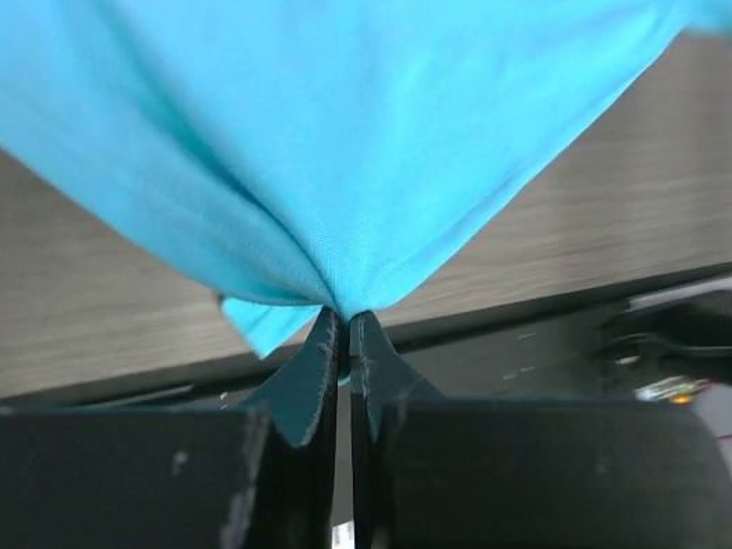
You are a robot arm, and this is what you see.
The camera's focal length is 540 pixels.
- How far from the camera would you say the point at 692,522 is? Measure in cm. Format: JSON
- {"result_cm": 3.1}
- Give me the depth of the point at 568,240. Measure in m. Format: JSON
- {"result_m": 0.440}
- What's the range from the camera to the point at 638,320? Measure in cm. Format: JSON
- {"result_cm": 48.7}
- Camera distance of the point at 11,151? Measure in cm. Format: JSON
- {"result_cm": 24.1}
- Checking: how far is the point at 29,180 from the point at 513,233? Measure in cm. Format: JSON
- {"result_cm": 31.3}
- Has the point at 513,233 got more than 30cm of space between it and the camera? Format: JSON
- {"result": true}
